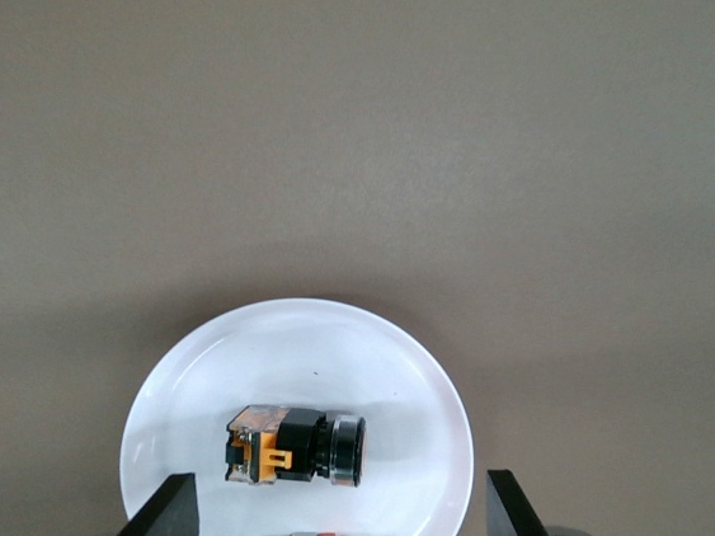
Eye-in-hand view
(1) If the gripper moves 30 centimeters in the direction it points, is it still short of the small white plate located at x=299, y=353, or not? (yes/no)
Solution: no
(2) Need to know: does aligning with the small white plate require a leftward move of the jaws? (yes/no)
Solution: yes
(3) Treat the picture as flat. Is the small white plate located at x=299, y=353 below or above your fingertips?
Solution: above
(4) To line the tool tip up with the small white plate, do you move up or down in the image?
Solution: up
